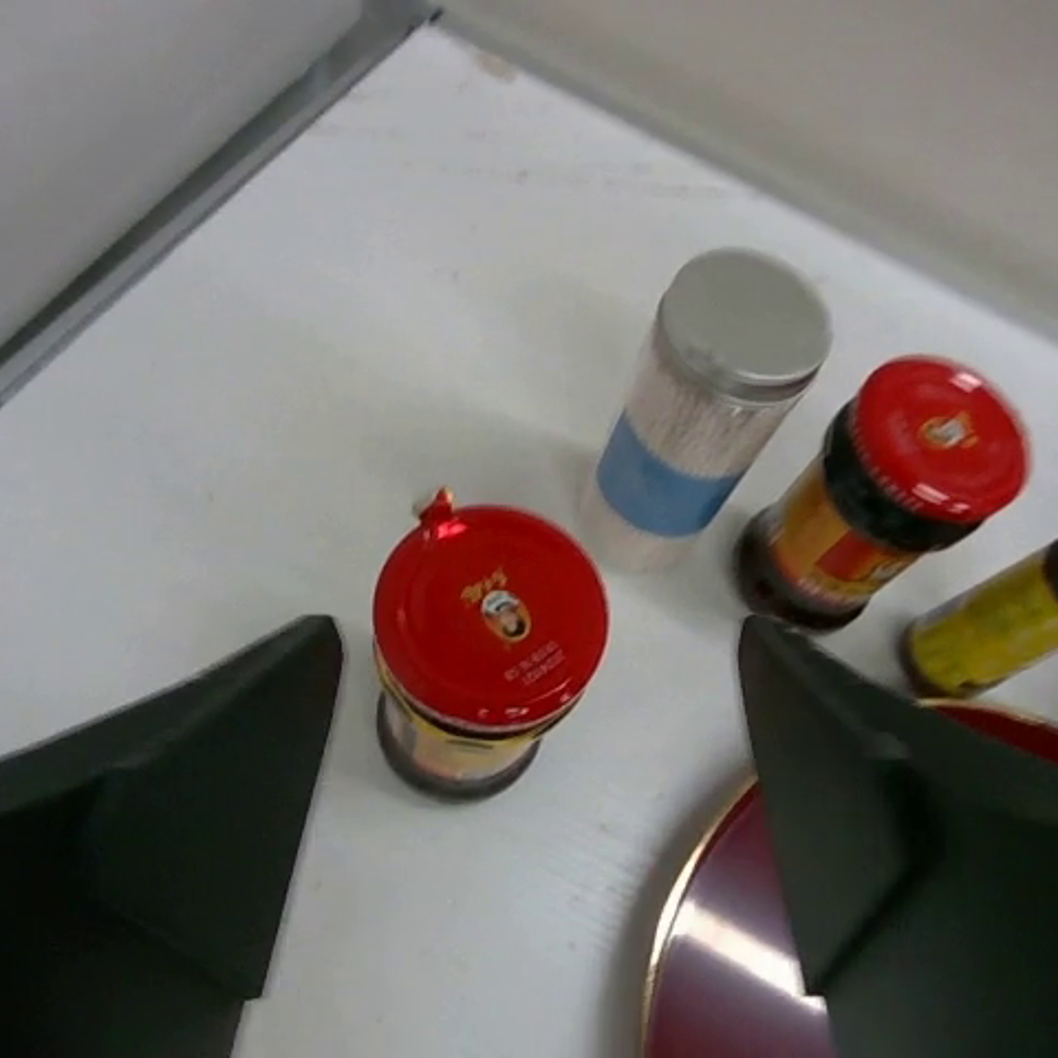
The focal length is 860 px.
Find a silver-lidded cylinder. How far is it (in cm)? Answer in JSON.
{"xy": [739, 340], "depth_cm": 28.0}
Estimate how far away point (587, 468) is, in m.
0.424
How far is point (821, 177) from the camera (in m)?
0.562
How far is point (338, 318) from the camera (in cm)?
43.5
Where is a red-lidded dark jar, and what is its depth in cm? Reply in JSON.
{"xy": [924, 457], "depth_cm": 29.3}
